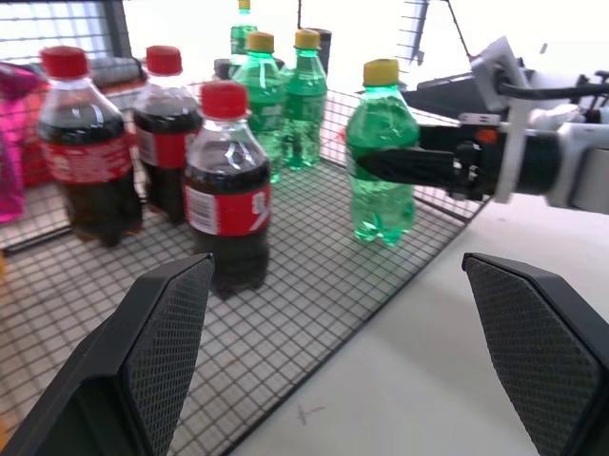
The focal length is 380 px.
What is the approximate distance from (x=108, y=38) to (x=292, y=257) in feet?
2.783

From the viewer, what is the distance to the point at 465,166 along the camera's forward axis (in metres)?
0.269

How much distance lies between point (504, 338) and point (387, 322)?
0.677 ft

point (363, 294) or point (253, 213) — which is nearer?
point (253, 213)

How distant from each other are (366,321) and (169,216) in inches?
8.25

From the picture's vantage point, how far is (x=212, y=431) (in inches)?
8.32

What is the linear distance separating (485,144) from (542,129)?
0.181 feet

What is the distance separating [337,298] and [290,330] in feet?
0.161

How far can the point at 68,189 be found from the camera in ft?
0.928

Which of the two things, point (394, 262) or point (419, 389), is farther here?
point (394, 262)

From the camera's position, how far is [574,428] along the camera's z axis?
2.44 inches

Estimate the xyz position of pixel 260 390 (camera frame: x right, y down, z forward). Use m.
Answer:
(-0.027, 0.101, 0.233)

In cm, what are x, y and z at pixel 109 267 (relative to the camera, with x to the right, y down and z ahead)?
(-16.2, 3.2, 31.2)

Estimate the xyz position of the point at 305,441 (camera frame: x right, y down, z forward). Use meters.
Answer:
(0.001, 0.121, 0.211)

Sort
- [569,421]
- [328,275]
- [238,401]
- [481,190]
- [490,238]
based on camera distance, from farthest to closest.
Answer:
1. [490,238]
2. [328,275]
3. [481,190]
4. [238,401]
5. [569,421]

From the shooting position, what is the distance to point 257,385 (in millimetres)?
237

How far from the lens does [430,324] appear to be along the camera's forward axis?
0.286m

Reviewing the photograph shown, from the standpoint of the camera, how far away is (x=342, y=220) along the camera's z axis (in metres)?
0.392

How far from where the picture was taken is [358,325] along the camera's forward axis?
0.921ft

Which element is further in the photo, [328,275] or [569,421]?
[328,275]

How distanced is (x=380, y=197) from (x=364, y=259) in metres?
0.060

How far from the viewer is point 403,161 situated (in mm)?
283

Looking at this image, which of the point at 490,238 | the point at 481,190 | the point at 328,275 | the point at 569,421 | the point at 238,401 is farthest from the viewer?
the point at 490,238
